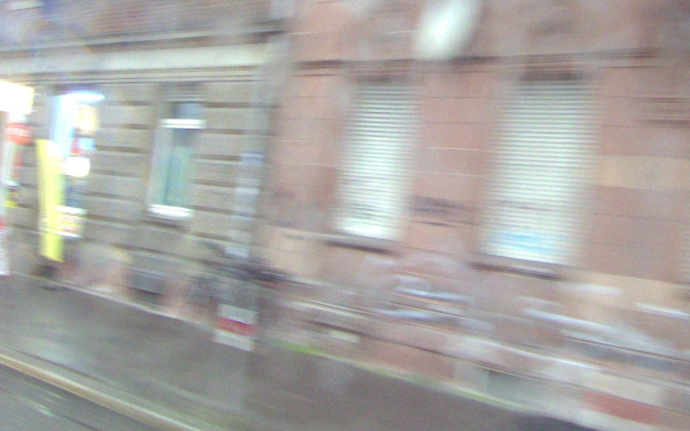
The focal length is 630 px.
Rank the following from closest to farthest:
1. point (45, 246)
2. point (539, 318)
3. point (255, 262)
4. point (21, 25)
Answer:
point (539, 318) < point (255, 262) < point (45, 246) < point (21, 25)

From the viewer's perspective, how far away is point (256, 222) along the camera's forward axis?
8.60 metres

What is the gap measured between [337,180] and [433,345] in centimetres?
246

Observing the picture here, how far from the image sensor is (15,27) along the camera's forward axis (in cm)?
1292

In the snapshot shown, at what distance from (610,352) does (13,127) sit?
10802mm

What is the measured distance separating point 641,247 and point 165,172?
7.42 m

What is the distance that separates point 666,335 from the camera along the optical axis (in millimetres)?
5436

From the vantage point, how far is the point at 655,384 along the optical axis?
212 inches

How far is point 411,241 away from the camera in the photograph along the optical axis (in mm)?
7170

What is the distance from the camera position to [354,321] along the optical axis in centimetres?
735

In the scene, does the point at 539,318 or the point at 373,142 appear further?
the point at 373,142

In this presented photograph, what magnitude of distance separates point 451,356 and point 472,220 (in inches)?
56.4

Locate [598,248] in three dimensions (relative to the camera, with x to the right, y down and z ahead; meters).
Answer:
(2.46, 0.31, 5.89)

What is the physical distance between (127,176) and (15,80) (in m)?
4.01

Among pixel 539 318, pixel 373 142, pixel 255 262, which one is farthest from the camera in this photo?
pixel 255 262

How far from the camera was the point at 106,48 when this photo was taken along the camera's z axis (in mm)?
10908

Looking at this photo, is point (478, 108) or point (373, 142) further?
point (373, 142)

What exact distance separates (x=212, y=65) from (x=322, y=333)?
420 cm

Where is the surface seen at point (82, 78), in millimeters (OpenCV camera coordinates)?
(-4451, -2246, 11411)

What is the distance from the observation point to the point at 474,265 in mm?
6664

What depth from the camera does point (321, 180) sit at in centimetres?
804

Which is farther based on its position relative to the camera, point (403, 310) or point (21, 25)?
point (21, 25)

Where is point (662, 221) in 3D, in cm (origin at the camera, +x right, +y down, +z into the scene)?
(295, 5, 558)
